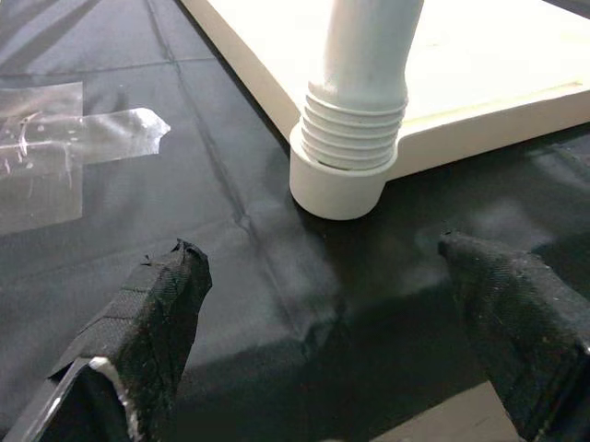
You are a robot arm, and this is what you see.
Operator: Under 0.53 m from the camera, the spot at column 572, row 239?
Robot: Yes
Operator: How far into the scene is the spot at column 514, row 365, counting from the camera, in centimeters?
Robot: Close to 7 cm.
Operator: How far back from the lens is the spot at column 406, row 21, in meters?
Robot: Approximately 0.14 m.
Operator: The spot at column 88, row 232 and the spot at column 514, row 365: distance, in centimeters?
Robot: It's about 19 cm.
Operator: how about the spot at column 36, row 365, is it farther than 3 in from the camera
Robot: Yes
